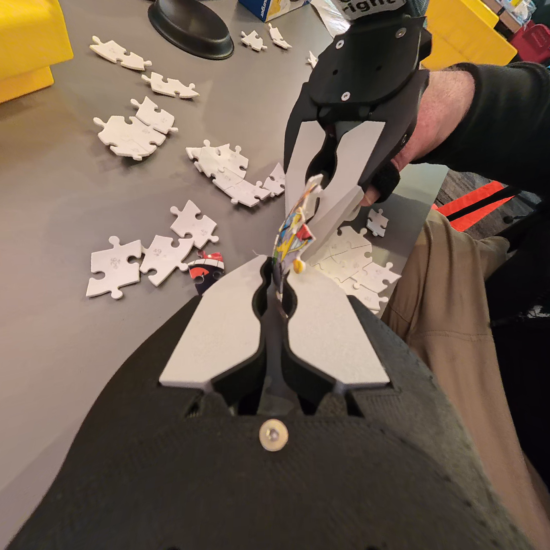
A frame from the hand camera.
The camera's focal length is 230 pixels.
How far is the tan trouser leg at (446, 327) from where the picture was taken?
0.283 meters.
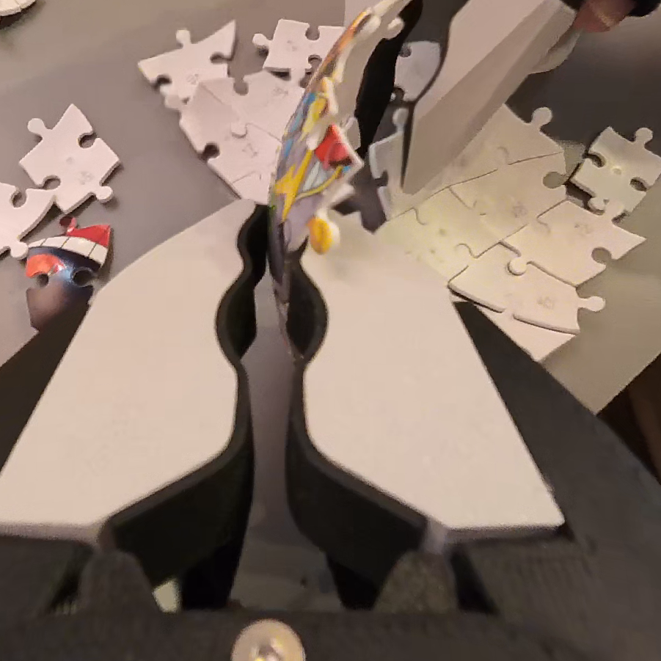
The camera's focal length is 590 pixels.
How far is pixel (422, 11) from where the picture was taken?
0.172 meters.
